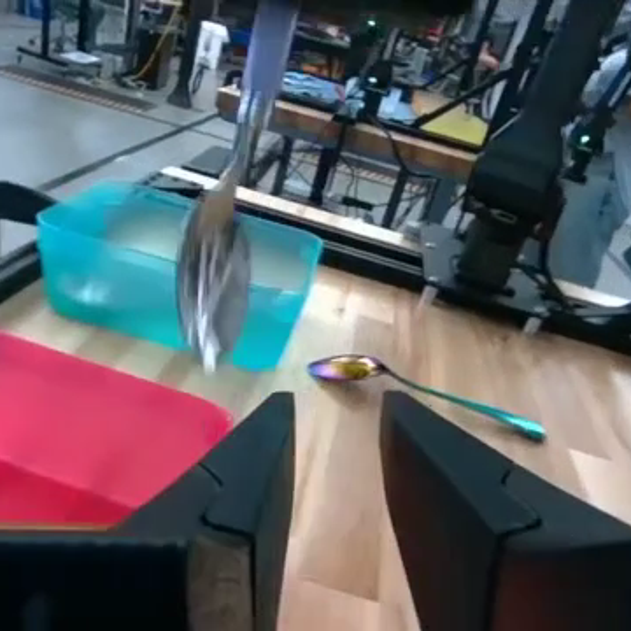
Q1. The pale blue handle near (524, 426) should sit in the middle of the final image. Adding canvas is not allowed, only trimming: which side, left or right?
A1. left

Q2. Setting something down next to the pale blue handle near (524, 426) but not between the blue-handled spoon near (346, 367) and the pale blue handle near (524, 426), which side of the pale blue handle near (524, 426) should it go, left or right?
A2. right

